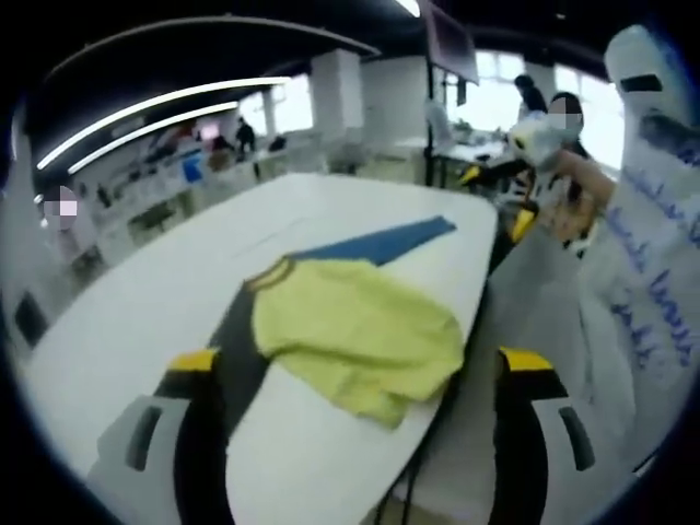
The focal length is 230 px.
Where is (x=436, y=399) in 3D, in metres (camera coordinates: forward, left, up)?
(0.245, -0.101, -0.184)

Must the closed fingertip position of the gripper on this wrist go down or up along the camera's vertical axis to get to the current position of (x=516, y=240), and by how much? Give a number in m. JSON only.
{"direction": "up", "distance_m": 0.073}

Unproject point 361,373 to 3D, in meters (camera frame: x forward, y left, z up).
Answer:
(0.282, -0.005, -0.156)

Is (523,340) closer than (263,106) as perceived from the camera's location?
Yes

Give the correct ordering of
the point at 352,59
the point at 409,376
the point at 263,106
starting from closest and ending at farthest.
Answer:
1. the point at 409,376
2. the point at 352,59
3. the point at 263,106

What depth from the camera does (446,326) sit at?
0.316 m

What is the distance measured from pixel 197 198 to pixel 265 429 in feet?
7.743

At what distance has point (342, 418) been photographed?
0.236 metres

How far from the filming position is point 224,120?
4.175 m

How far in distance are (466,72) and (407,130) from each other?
3.925m

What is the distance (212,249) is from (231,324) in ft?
1.168

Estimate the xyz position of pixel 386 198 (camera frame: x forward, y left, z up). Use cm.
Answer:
(83.8, -10.5, 21.3)

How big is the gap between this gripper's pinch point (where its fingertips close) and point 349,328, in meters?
0.234

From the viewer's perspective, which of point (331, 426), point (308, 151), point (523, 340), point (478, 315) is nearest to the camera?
point (331, 426)

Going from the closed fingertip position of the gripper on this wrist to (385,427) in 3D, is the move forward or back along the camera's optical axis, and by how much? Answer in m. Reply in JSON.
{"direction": "forward", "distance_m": 0.098}

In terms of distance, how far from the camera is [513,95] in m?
2.700

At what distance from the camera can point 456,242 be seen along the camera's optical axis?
21.83 inches

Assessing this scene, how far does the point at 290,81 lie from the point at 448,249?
562.3cm

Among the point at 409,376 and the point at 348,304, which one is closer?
the point at 409,376

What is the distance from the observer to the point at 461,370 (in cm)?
28.5

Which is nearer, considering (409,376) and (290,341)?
(409,376)

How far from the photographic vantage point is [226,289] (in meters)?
0.459

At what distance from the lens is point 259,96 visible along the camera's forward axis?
4474mm

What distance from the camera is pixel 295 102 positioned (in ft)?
14.165

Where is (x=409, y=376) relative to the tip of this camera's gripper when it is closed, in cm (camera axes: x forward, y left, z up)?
(13.8, -6.8, -10.3)

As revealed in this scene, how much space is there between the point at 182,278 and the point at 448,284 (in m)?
0.659

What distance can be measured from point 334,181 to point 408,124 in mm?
4018
